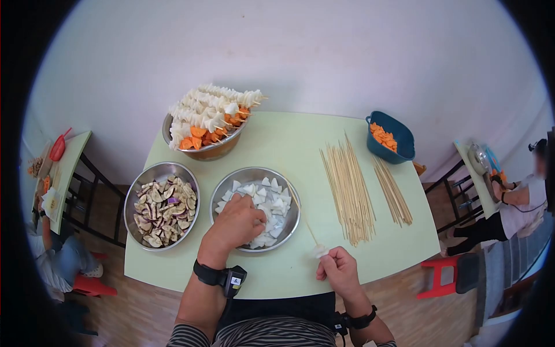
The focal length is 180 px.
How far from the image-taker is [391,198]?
0.495m

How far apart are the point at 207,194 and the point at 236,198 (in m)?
0.091

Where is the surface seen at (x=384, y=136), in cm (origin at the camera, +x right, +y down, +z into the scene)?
(35.2, -13.1, 58.8)

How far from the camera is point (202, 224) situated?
1.154ft

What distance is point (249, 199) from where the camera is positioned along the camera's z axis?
0.379 m

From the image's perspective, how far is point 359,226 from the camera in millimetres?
433

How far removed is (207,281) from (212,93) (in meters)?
0.455

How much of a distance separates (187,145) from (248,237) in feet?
0.788

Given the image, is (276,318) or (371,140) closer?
(276,318)

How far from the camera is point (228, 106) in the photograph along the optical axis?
1.163ft

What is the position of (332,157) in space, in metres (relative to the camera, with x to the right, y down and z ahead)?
(0.133, -0.043, 0.550)

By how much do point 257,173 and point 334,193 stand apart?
22.5 centimetres

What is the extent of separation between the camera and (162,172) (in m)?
0.482

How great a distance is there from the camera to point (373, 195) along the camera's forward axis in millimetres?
578

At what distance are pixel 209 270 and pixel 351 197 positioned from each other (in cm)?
39.8

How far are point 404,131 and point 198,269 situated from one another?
784 mm

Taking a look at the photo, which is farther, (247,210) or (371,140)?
(371,140)

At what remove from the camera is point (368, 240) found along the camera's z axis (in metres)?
0.421

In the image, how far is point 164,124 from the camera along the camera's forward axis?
40.9cm

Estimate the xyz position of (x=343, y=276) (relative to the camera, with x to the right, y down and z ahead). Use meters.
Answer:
(0.105, 0.205, 0.292)
